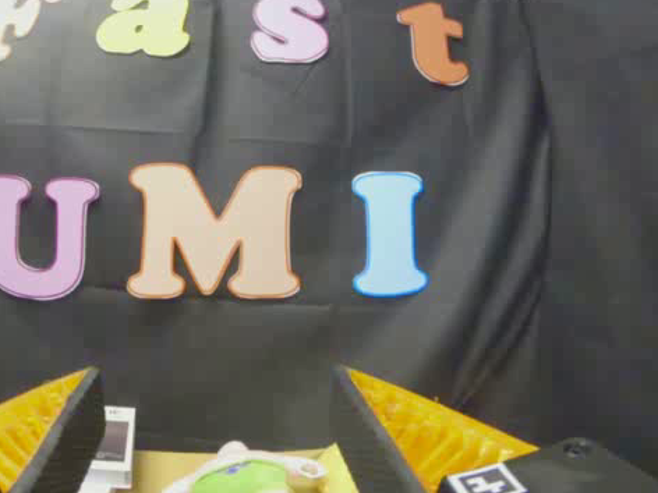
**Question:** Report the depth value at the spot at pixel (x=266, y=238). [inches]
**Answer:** The depth is 38.6 inches.

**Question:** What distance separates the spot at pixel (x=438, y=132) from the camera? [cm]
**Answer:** About 108.4 centimetres.

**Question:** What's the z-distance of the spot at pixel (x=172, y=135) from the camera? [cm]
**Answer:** It's roughly 95.4 centimetres from the lens.

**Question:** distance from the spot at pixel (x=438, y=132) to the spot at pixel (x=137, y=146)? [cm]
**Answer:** I'd say 72.4 centimetres.

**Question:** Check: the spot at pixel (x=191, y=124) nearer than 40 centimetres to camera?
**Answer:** No

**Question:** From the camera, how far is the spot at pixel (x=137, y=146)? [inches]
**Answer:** Looks like 36.9 inches.

